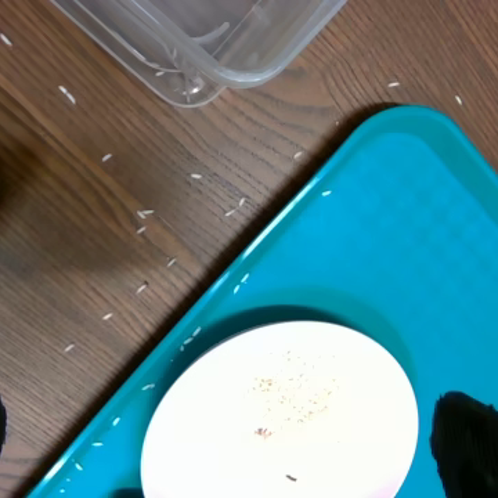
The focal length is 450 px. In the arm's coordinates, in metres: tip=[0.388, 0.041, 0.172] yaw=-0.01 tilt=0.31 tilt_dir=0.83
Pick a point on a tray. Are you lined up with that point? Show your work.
Tray: at (404, 253)
Going straight down, the gripper lands at: (154, 241)
Gap right in the picture ~ 0.162 m
Gap up in the picture ~ -0.012 m
Picture right, in the arm's axes = (cos(yaw), sin(yaw)) = (cos(-0.01), sin(-0.01)) = (1.000, -0.010)
Picture up, in the arm's axes = (-sin(yaw), cos(yaw)) = (0.010, 1.000)
Move = gap right * picture right + gap up * picture up = 0.162 * (1.000, -0.010) + (-0.012) * (0.010, 1.000) = (0.162, -0.014) m
New position = tip + move = (0.388, 0.041) + (0.162, -0.014) = (0.550, 0.027) m
Distance to move = sqrt(0.162**2 + (-0.014)**2) = 0.163 m
Lined up (within 0.02 m)? 0.163 >= 0.02, so no
